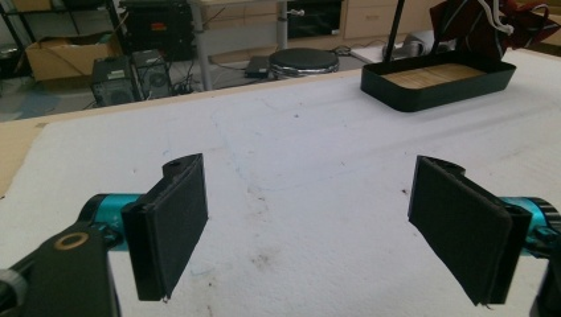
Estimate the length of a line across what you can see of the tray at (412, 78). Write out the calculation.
Real size ≈ 20.6 cm
Opposite edges: (363, 92), (515, 69)
Apparent size = √((515 - 363)² + (92 - 69)²) = 154 px
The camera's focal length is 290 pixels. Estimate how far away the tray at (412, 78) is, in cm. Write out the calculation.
Distance = focal length × real size / apparent size = 290 × 20.6 / 154 = 38.8 cm
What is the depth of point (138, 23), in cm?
234.2
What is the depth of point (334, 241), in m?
0.194
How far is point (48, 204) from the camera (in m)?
0.225
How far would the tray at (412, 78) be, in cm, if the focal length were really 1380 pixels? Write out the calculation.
Distance = focal length × real size / apparent size = 1380 × 20.6 / 154 = 184.6 cm
